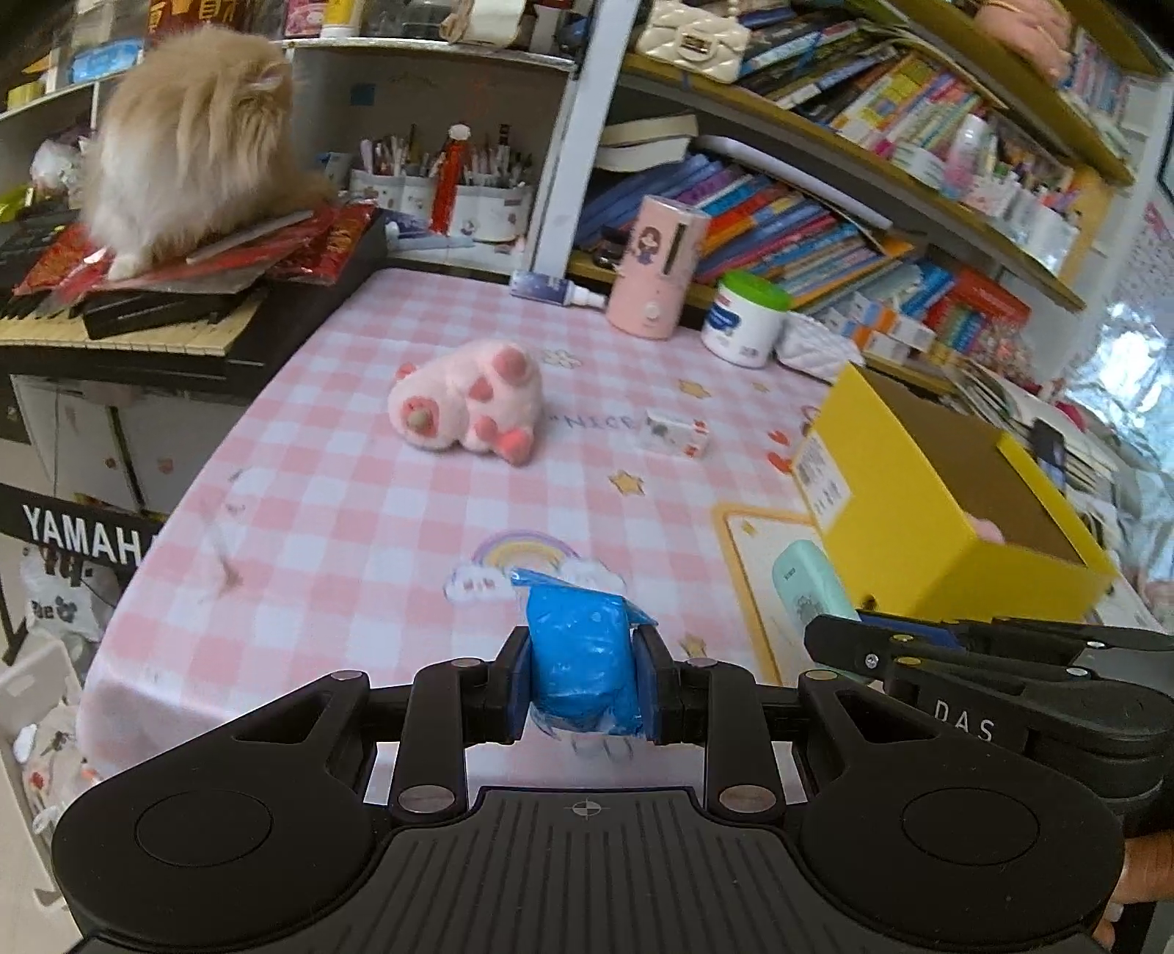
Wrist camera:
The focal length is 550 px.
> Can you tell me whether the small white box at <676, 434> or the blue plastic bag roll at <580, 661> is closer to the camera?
blue plastic bag roll
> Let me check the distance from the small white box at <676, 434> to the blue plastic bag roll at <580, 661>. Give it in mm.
337
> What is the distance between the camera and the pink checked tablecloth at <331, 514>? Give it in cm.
30.9
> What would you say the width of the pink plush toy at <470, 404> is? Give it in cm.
7.0
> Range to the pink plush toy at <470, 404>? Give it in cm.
35.6
